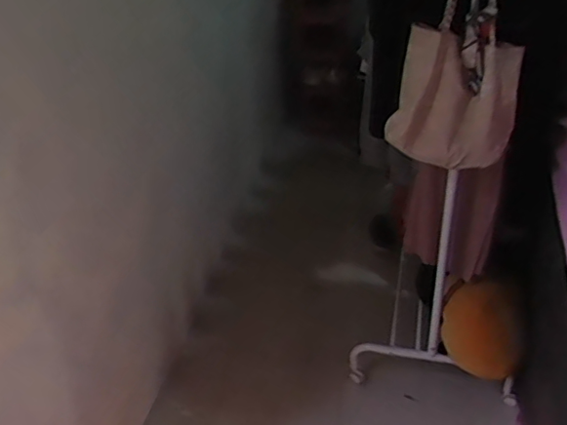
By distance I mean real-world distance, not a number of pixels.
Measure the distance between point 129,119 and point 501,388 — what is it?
55.00 inches

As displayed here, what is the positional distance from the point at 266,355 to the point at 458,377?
64.4 centimetres

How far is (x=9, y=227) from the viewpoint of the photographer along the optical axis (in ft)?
3.987

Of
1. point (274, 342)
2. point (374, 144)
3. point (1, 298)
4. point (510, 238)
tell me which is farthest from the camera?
point (274, 342)

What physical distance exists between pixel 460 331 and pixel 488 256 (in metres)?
0.231

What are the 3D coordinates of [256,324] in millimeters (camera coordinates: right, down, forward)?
(-101, 411, 2112)

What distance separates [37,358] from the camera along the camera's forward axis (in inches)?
47.16

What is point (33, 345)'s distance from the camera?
3.885 ft

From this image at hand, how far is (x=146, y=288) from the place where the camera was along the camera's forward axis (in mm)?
1922

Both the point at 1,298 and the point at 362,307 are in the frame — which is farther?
the point at 362,307

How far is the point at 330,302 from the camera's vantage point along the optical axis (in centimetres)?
218.4

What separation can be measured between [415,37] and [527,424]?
1.105m

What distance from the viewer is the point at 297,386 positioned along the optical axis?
6.208 feet

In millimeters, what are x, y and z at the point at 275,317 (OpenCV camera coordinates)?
(-29, 389, 2127)

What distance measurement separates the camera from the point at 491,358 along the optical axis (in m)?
1.606

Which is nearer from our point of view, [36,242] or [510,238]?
[36,242]

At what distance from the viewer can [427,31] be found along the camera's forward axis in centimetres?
114.6

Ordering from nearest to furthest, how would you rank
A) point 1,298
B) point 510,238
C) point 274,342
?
point 1,298 < point 510,238 < point 274,342

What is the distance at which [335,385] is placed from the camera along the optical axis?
188.4 centimetres

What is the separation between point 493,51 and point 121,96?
983 mm

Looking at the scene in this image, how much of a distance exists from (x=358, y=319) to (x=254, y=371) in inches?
18.03

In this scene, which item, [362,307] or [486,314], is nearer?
[486,314]

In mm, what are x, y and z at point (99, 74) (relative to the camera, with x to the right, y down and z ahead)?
(-492, -368, 1530)
